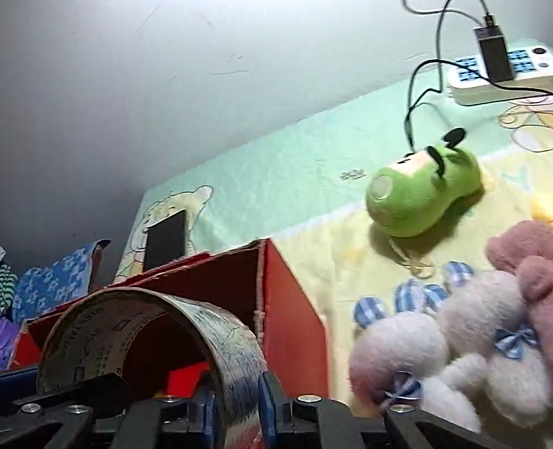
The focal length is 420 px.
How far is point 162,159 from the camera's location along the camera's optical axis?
671 millimetres

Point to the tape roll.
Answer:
(150, 316)

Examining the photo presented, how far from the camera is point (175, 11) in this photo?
1.719ft

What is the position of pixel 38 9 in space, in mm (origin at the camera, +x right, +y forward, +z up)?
(-331, 496, 327)

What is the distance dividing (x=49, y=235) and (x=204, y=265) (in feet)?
1.93

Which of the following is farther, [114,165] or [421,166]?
[114,165]

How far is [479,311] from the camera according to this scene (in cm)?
25.2

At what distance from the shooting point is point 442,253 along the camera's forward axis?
36.3cm

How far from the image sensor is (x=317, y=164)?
1.794ft

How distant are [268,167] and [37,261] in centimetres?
54.4

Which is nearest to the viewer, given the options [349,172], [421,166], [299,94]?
[421,166]

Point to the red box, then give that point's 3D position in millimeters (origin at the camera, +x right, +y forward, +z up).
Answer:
(293, 316), at (12, 299, -65)

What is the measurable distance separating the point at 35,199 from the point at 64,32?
32.4 cm

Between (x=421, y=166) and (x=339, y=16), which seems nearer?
(x=421, y=166)

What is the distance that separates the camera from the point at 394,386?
0.26m

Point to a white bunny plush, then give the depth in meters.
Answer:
(464,362), 0.245 meters

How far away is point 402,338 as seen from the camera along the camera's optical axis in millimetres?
263

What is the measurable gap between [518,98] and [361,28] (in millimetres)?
233

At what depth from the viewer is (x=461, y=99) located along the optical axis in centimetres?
51.6

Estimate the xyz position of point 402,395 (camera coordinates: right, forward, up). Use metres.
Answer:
(0.083, 0.249, -0.106)
